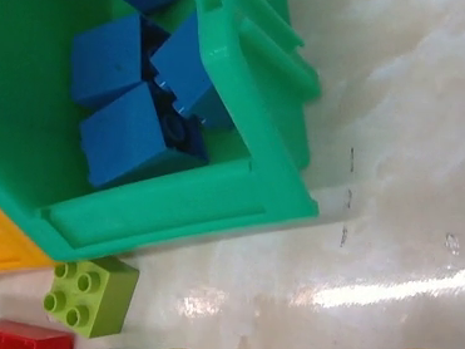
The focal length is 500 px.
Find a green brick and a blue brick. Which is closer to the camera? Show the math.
Green brick: at (89, 298), depth: about 21.8 cm
Blue brick: at (134, 138), depth: about 19.6 cm
Comparison: 19.6 < 21.8
Closer to the camera: blue brick
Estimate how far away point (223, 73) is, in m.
0.136
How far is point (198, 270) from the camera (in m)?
0.218
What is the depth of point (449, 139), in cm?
18.0
